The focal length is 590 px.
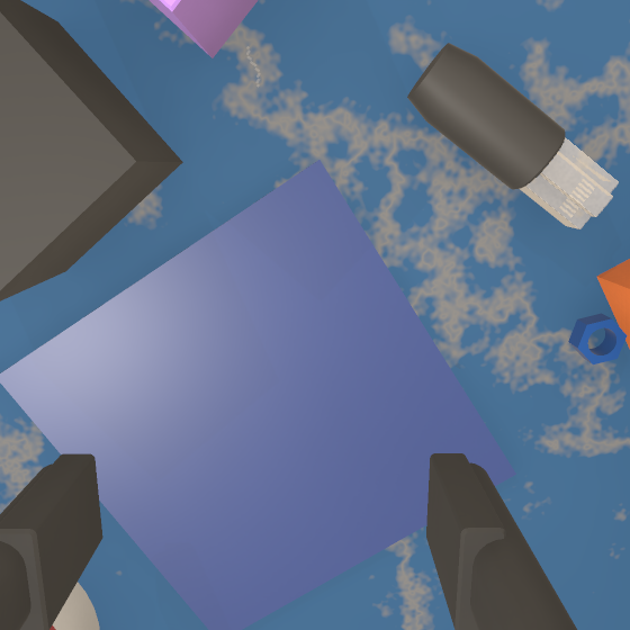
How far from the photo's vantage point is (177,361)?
0.13 m

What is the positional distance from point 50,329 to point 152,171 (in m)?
0.05

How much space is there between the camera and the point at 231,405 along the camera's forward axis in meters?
0.14

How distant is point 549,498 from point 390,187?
8.7 centimetres

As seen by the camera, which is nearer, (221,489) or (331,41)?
(331,41)

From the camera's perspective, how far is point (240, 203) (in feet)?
0.41

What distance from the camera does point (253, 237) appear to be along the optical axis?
0.413 ft

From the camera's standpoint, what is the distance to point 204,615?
0.15 metres

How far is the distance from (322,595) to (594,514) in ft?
0.24

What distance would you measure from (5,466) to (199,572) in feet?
0.18

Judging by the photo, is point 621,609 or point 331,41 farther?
point 621,609

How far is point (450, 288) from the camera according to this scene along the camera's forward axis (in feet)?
0.43

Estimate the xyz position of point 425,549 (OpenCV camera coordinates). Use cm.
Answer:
(2.8, 6.0, 14.9)

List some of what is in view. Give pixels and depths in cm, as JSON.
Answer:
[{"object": "nut", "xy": [606, 347], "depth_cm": 13.3}, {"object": "plug", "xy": [510, 136], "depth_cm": 11.1}, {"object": "cube", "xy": [63, 151], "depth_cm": 8.9}, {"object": "tile", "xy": [259, 405], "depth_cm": 13.6}]

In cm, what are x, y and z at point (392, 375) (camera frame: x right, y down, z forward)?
(1.8, 1.4, 13.4)

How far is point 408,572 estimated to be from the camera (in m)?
0.15

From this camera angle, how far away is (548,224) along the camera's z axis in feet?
0.42
